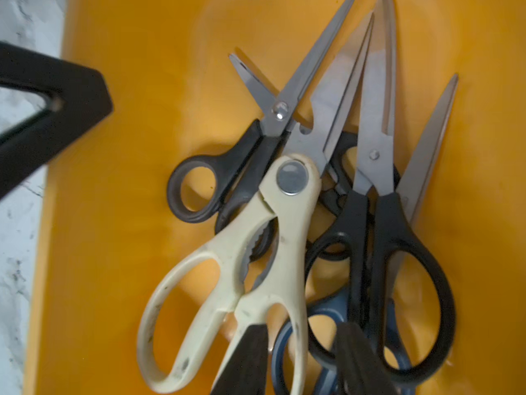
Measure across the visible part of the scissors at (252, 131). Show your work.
True span: about 13.5 cm
Opposite edges: (183, 221), (352, 4)
Span in the image = sqrt((352 - 183)^2 + (221 - 4)^2) = 275 px
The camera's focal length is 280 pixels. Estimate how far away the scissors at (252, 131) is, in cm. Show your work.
Distance from the camera = focal length * true span / span in the image = 280 * 13.5 / 275 = 13.7 cm
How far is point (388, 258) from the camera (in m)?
0.11
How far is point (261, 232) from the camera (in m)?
0.13
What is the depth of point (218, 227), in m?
0.14
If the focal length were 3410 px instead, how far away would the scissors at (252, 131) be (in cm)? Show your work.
Distance from the camera = focal length * true span / span in the image = 3410 * 13.5 / 275 = 167.4 cm
